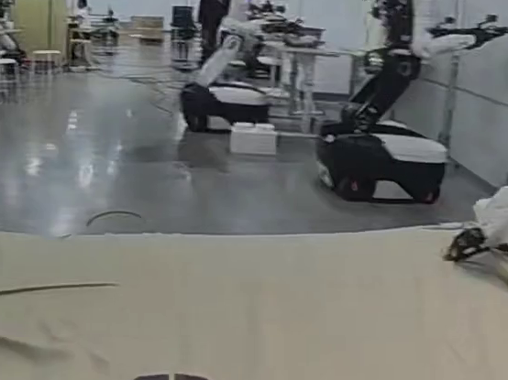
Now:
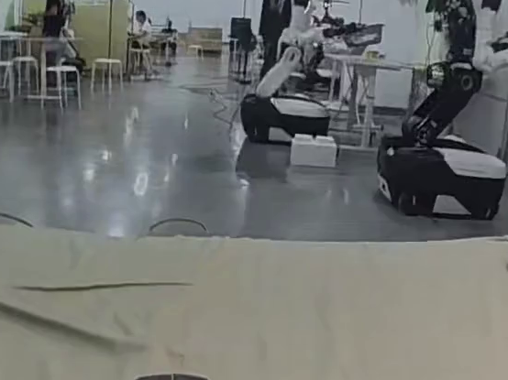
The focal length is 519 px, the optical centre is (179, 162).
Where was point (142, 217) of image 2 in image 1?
[86, 210]
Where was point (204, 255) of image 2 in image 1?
[132, 253]
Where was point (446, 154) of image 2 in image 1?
[385, 139]
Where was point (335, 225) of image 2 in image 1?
[276, 214]
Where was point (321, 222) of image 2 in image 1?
[262, 210]
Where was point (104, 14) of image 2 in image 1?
[44, 4]
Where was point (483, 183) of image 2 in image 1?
[424, 168]
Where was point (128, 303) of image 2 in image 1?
[53, 306]
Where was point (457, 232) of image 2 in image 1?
[394, 219]
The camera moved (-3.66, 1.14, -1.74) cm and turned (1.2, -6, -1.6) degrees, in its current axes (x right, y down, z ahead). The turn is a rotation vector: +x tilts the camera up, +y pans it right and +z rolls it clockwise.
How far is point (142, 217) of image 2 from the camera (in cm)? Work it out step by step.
Same point in image 1: (86, 210)
Lens distortion: small
Corrected for the turn = (86, 210) rotated by (-1.2, 6, 1.6) degrees = (140, 218)
Shift in x = 140 - 142 = -2 px, too small to triangulate
Depth by eye ≈ 251.5 cm
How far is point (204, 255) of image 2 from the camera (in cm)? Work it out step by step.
Same point in image 1: (132, 253)
Lens distortion: small
Corrected for the turn = (132, 253) rotated by (-1.2, 6, 1.6) degrees = (184, 263)
Shift in x = 184 - 204 = -20 px
Pixels from centre = 184 - 179 = 5 px
Depth = (focal length × move right - pixels from centre × move ahead) / shift = (519 × (-3.66) - 5 × (-1.74)) / (-20) = (-1899.54 - (-8.7)) / (-20) = -1890.84 / (-20) = 94.5 cm
